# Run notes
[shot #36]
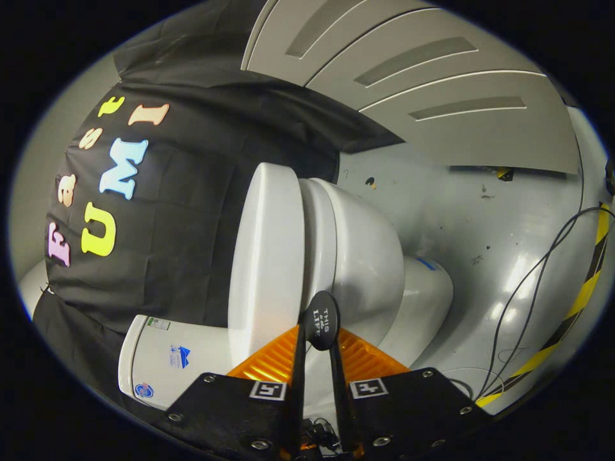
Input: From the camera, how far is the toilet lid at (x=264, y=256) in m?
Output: About 0.144 metres
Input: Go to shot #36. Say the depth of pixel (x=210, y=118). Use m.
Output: About 0.847 metres
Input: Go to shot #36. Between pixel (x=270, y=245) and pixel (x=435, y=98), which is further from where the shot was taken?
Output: Pixel (x=435, y=98)
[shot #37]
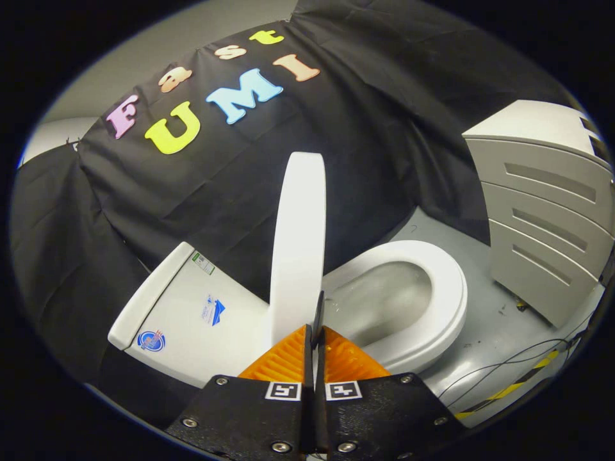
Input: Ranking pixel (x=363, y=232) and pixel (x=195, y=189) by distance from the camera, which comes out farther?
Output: Pixel (x=363, y=232)
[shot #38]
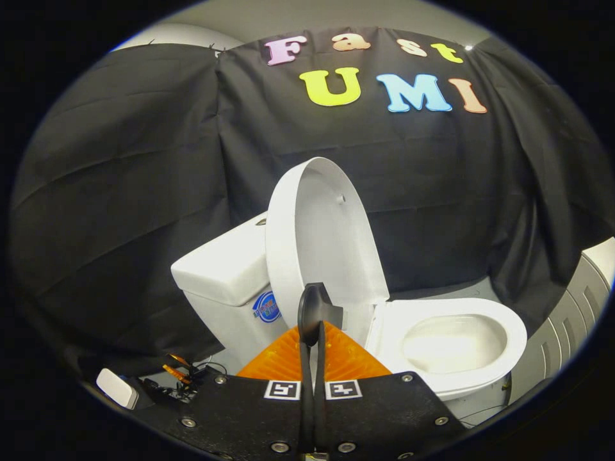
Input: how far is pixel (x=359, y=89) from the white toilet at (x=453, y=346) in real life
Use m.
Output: About 1.194 metres
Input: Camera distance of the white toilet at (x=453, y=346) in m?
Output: About 0.278 metres
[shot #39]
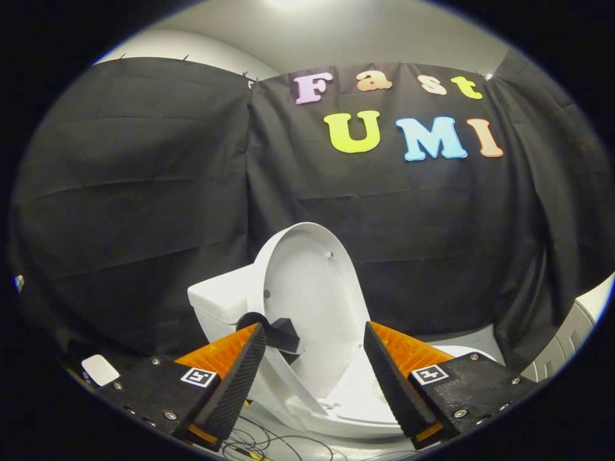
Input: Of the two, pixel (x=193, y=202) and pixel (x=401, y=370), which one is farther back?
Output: Pixel (x=193, y=202)
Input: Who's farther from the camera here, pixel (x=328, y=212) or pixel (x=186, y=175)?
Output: Pixel (x=328, y=212)
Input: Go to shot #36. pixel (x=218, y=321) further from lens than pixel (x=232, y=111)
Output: Yes
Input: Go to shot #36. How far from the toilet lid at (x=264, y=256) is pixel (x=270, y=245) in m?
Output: About 0.010 metres
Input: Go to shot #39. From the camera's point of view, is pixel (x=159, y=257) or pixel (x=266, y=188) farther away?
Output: Pixel (x=266, y=188)
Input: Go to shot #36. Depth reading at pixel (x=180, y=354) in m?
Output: About 0.336 metres
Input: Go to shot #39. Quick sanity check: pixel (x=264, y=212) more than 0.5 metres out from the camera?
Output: Yes
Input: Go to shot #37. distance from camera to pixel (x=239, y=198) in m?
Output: About 0.979 metres
